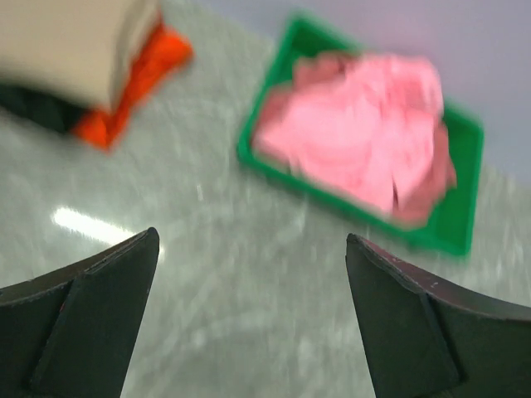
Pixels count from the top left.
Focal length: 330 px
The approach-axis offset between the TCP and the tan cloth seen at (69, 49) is 10.4 inches.
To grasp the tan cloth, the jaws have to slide left.
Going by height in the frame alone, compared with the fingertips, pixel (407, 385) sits lower.
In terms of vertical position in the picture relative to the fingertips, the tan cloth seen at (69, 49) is further up.
